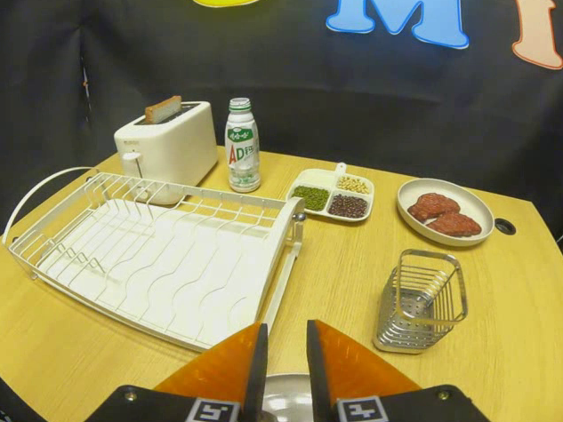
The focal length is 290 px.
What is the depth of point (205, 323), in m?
0.305
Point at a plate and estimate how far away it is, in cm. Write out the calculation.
Pixel: (321, 179)
Edges: (293, 180), (373, 199)
Size in pixels = √((373 − 293)² + (199 − 180)²) = 82 px
True size ≈ 16.4 cm
Distance = focal length × true size / size in pixels = 290 × 16.4 / 82 = 58.0 cm
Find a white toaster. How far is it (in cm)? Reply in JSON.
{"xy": [166, 149], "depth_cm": 45.0}
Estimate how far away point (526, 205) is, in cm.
60.1
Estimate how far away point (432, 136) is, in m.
0.672
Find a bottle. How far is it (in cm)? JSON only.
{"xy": [242, 136], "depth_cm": 49.2}
